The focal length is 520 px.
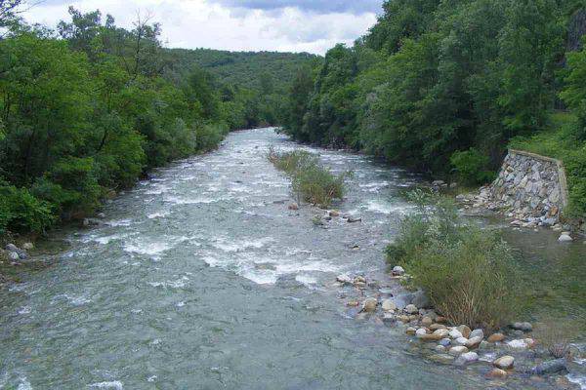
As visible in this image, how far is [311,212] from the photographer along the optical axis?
21.6 m

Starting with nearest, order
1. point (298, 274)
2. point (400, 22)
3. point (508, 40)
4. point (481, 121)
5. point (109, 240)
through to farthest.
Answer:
point (298, 274), point (109, 240), point (508, 40), point (481, 121), point (400, 22)

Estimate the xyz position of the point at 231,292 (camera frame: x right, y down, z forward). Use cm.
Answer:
(-143, 230, 1220)

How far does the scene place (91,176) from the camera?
20.4 meters

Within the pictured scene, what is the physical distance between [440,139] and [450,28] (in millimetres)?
6806

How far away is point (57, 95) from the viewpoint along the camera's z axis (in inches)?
706

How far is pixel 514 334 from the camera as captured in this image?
947 centimetres

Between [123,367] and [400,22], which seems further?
[400,22]

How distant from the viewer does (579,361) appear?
8305mm

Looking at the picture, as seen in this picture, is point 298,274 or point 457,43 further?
point 457,43

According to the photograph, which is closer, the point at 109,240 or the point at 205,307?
the point at 205,307

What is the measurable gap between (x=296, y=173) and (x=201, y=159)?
62.5 feet

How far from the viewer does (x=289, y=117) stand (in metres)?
75.9

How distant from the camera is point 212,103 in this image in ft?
230

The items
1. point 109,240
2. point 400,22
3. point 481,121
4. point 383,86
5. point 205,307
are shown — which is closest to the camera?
point 205,307

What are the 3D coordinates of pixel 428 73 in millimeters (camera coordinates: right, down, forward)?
(8416, -7566, 32438)

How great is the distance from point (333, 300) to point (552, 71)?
19.9 meters

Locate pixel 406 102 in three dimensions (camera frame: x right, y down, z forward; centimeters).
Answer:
(711, -577, 3259)

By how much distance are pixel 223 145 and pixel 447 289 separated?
53.6m

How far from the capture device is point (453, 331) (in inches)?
371

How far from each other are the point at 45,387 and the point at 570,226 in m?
15.5

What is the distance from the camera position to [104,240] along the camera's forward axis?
17.0 m

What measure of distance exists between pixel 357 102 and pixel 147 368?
4097cm
